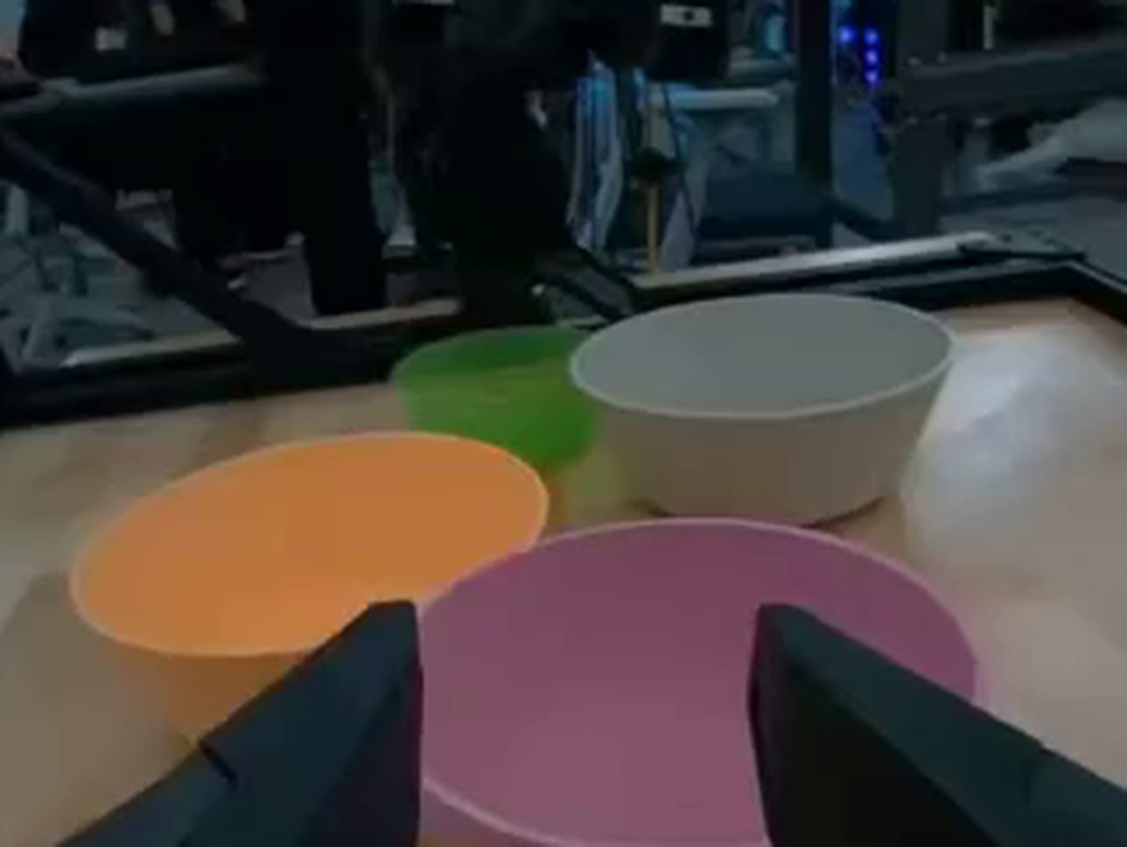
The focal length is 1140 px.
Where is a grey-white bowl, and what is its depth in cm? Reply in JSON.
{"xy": [757, 362], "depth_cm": 59.2}
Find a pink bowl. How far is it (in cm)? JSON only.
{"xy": [586, 645], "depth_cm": 34.8}
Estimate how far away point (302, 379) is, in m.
0.761
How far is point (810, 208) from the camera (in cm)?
268.5
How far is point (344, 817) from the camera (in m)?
0.074
